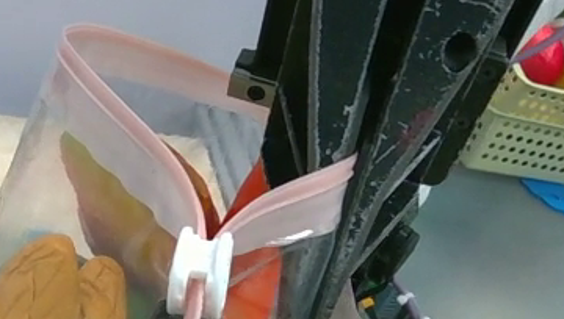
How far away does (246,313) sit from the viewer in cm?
15.3

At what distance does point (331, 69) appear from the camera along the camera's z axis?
173 mm

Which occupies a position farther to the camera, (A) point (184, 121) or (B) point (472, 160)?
(B) point (472, 160)

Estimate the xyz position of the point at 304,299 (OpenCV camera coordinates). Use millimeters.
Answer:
(5, 35, 167)

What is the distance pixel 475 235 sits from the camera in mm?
783

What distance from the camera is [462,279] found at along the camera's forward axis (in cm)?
70.5

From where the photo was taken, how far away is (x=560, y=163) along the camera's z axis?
3.025 feet

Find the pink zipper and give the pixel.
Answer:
[124,121]

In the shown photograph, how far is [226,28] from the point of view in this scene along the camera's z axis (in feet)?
2.51

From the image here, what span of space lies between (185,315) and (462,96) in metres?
0.12

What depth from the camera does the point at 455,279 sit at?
2.300 feet

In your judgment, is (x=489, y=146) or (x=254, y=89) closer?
(x=254, y=89)

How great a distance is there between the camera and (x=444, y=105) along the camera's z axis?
6.83 inches

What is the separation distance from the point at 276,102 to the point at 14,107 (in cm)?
59.5

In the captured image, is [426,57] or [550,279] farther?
[550,279]

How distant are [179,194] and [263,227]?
2.3cm

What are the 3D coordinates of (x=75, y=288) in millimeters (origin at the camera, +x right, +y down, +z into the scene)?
(-49, 31, 155)

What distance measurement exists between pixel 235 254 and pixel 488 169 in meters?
0.81
